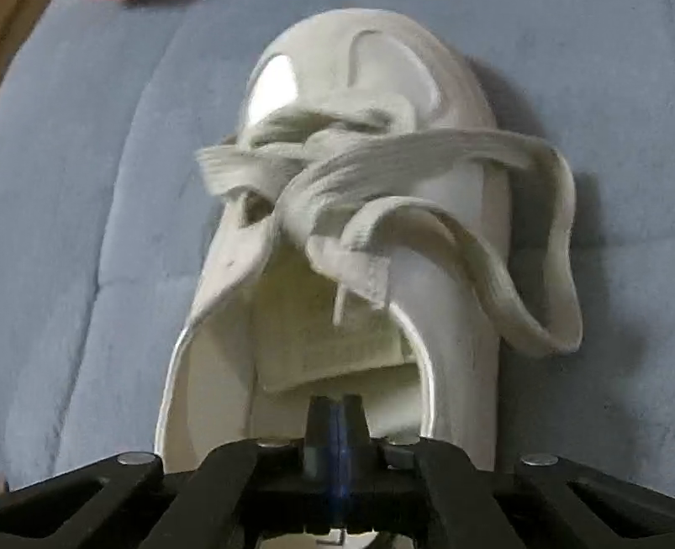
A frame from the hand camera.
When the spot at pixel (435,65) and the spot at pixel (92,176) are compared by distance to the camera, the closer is the spot at pixel (435,65).
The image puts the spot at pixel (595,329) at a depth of 7.9 inches.
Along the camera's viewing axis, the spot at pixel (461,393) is 5.7 inches out.
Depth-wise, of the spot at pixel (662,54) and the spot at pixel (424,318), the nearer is the spot at pixel (424,318).
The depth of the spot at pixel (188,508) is 3.0 inches.
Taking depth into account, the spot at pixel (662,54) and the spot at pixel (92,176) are 11.8 inches apart.
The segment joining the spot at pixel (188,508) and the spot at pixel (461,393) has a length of 3.3 inches.
